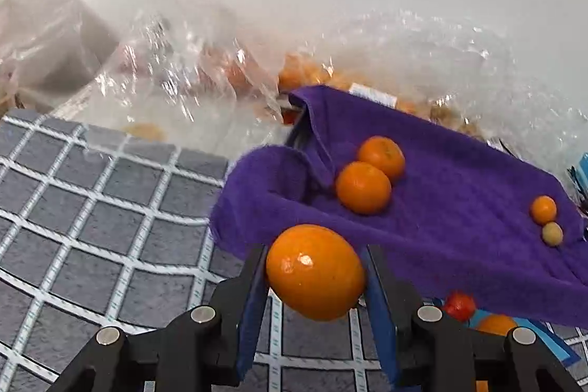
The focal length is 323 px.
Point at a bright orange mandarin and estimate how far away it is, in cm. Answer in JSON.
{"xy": [316, 271], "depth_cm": 9.8}
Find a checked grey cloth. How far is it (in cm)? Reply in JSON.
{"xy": [74, 216], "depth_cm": 15.4}
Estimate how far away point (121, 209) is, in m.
0.172
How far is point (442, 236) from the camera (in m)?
0.231
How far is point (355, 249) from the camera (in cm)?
16.8
